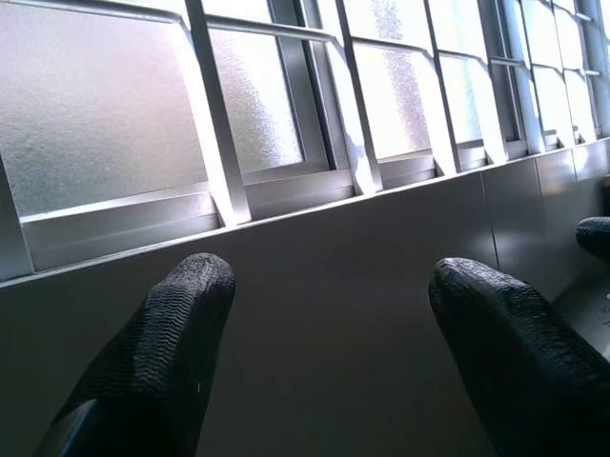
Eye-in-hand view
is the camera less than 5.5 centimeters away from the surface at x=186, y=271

no

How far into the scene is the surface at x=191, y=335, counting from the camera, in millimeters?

68 millimeters

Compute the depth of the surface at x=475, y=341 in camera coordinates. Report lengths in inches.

3.1 inches

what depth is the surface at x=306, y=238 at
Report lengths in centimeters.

30.2 centimeters

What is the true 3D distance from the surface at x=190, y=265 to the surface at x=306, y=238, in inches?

8.5 inches

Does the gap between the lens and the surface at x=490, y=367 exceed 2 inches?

yes

